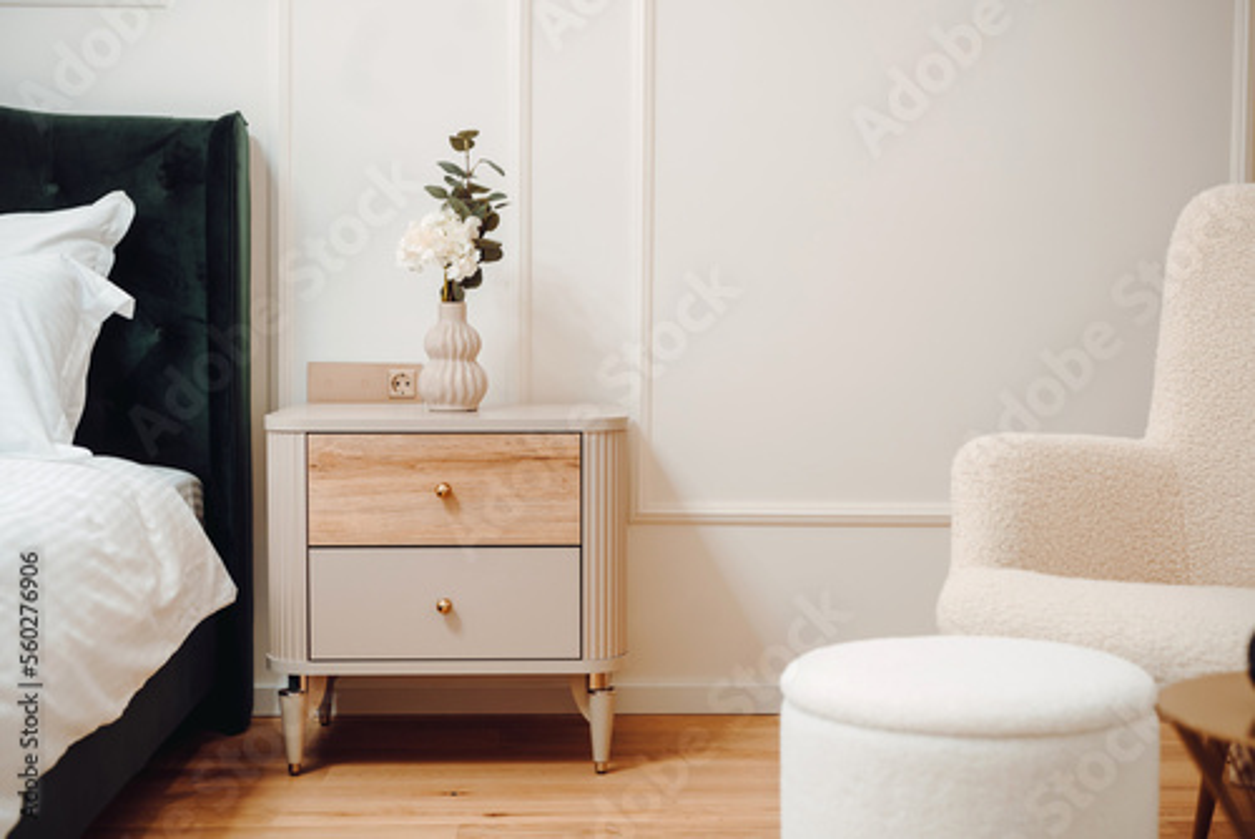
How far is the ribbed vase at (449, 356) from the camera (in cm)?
229.3
